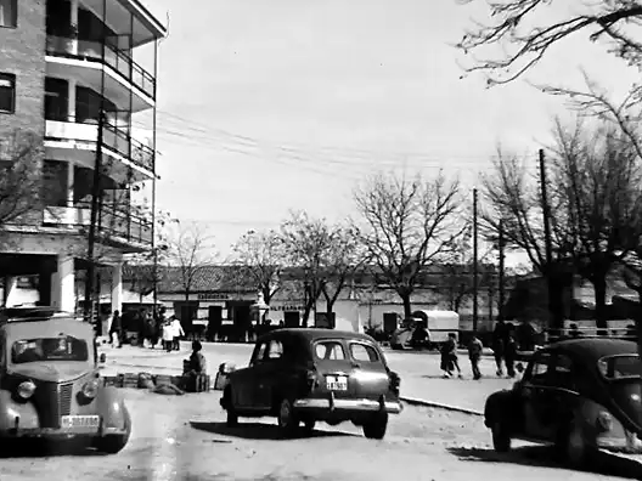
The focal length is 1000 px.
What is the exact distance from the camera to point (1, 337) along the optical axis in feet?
44.7

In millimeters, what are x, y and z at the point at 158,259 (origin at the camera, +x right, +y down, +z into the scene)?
(-10874, 1263, 66673)

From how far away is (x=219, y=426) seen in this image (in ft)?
55.0

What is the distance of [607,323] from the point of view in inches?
1808

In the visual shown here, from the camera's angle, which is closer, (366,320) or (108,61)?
(108,61)

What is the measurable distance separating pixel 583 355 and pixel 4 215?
16634 mm

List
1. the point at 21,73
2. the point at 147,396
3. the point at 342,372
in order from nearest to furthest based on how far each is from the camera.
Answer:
the point at 342,372 < the point at 147,396 < the point at 21,73

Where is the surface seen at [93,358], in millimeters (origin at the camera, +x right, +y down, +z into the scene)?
(-3132, 1629, 13663)

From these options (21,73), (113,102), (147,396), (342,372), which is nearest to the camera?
(342,372)

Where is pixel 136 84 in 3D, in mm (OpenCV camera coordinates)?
(-7630, -6471, 41210)

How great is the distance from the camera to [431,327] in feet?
195

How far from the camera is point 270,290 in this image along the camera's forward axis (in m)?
79.2

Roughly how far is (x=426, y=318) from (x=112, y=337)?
2345 centimetres

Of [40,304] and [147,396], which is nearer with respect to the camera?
[147,396]

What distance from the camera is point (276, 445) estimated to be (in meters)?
14.2

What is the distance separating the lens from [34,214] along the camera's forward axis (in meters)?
29.0

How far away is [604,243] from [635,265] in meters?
3.55

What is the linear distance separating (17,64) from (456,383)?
758 inches

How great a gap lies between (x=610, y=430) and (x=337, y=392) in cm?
455

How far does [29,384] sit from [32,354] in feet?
3.17

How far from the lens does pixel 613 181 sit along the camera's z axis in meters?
32.2

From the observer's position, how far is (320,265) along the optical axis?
6826cm

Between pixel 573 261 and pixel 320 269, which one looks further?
pixel 320 269
